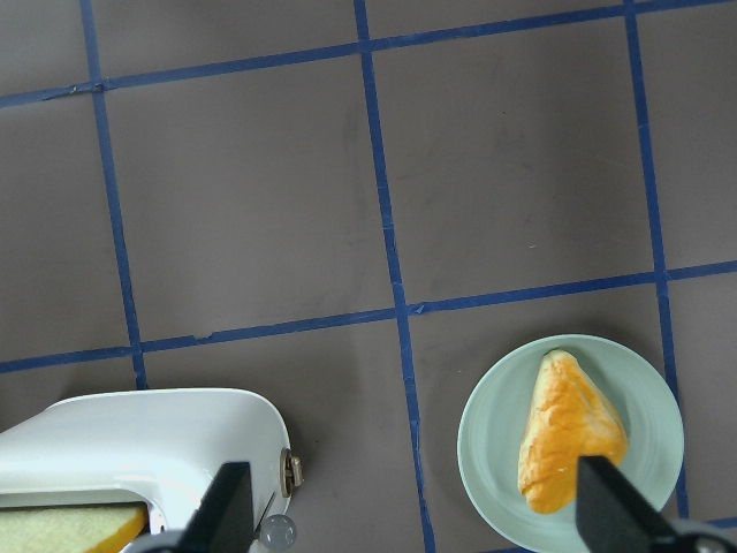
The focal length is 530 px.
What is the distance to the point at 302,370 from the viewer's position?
1.603 feet

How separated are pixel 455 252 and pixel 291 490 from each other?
25.1cm

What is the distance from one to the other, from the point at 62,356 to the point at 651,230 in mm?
549

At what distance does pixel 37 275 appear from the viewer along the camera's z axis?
0.486m

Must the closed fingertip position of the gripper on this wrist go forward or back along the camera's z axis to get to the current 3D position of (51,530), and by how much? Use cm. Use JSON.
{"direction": "forward", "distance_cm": 15.1}

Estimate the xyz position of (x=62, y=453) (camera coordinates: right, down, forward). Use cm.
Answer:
(-20.4, 11.8, 34.5)

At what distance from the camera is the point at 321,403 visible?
19.30 inches

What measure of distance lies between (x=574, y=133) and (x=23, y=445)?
1.627 feet

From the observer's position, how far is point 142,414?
0.418m

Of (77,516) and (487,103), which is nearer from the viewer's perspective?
(77,516)

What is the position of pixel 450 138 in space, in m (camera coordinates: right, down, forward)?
(0.067, -0.119, 0.474)

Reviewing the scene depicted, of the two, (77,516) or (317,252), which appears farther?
(317,252)

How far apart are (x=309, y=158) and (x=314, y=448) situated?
266 millimetres

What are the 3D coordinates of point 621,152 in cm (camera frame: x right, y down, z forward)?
(21.9, -10.7, 47.4)

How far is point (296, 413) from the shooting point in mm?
491

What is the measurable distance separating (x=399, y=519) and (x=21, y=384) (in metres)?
0.373

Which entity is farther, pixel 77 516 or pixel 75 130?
pixel 75 130

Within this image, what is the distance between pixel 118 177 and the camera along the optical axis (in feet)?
1.572

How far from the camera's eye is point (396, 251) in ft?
1.578

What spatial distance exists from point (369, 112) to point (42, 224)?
0.313m

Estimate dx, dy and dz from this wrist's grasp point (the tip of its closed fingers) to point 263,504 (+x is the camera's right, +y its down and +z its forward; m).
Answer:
(-0.092, 0.108, 0.226)

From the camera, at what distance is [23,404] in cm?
49.3

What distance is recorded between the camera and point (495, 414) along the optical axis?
0.482 metres

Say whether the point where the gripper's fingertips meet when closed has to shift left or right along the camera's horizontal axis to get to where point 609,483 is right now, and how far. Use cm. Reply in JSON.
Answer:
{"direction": "right", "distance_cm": 4.6}

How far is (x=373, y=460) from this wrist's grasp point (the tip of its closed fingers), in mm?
352
